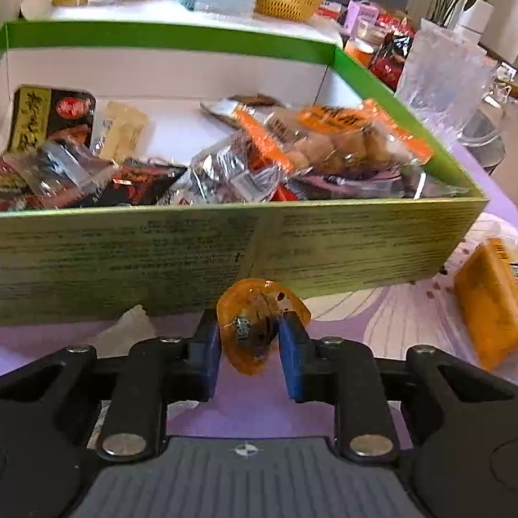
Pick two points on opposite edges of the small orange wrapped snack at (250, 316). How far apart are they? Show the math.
True span ~ 2.4 cm
Opposite edges: (226, 291), (273, 339)
Span in the image = sqrt((273 - 226)**2 + (339 - 291)**2) = 67 px
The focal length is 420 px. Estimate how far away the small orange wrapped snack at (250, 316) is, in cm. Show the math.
Distance from the camera = focal length * true span / span in the image = 420 * 2.4 / 67 = 15.0 cm
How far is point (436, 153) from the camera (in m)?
0.244
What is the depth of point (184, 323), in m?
0.191
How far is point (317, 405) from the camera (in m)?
0.174
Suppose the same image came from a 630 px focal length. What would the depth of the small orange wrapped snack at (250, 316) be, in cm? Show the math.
Distance from the camera = focal length * true span / span in the image = 630 * 2.4 / 67 = 22.6 cm
